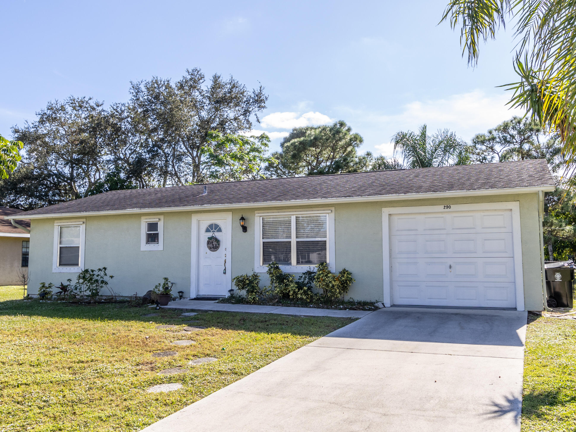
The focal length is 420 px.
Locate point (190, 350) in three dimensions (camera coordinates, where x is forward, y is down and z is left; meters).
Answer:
(5.76, 1.87, 1.35)

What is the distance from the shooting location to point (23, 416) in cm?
354

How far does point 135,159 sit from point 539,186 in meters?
25.8

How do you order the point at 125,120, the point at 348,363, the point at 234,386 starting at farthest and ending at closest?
the point at 125,120 → the point at 348,363 → the point at 234,386

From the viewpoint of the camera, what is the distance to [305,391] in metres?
4.13

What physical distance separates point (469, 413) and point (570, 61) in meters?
3.57

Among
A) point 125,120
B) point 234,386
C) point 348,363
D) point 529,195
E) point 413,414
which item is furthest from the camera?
point 125,120

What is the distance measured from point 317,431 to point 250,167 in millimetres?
24612

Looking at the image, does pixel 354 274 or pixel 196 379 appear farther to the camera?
pixel 354 274

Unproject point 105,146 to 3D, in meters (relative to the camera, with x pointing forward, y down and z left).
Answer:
(28.68, -4.76, 12.60)

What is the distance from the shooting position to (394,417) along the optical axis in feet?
11.3

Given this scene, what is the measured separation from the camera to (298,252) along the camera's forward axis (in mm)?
10562

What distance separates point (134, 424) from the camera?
11.0ft

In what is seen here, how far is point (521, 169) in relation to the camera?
10012 millimetres

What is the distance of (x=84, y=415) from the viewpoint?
3547 mm

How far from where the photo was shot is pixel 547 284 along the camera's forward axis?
9597 millimetres

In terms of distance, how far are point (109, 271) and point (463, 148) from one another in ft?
53.9

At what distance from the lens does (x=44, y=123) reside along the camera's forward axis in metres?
27.9

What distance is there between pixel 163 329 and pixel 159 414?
156 inches

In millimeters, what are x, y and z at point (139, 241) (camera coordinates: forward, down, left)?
(12218, 757, 4349)

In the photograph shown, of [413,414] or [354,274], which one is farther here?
[354,274]

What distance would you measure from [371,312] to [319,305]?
4.60ft

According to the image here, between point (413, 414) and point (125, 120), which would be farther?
point (125, 120)
